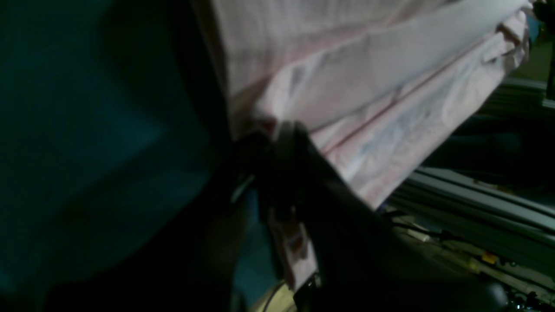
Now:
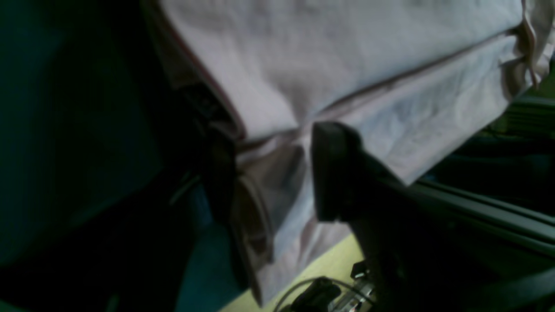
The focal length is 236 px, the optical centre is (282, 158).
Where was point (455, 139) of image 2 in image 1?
[442, 134]
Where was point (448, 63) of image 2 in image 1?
[441, 73]
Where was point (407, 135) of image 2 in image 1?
[404, 138]
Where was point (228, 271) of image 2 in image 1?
[268, 267]
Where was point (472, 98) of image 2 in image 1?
[457, 96]
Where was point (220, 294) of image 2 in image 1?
[261, 285]
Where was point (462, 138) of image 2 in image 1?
[447, 132]
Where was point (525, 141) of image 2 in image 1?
[497, 120]
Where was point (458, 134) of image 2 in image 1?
[444, 129]
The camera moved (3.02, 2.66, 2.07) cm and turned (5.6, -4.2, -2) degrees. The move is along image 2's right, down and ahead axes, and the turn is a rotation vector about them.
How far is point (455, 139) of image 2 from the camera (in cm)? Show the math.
Same point in image 1: (442, 134)
Lens distortion: small
Corrected for the turn = (442, 134) rotated by (-5.6, 4.2, 2) degrees = (468, 163)
Shift in y = 163 - 139 = 24 px
Pixels from centre = 163 - 158 = 5 px
Depth = (focal length * move down - pixels from centre * move ahead) / shift = (236 * 2.66 - 5 * 2.07) / 24 = (627.76 - 10.35) / 24 = 617.41 / 24 = 25.7 cm
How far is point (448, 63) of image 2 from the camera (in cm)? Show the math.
Same point in image 1: (441, 73)
Lens distortion: small
Corrected for the turn = (441, 73) rotated by (-5.6, 4.2, 2) degrees = (465, 100)
Shift in y = 100 - 63 = 37 px
Pixels from centre = 100 - 158 = -58 px
Depth = (focal length * move down - pixels from centre * move ahead) / shift = (236 * 2.66 - (-58) * 2.07) / 37 = (627.76 - (-120.06)) / 37 = 747.82 / 37 = 20.2 cm
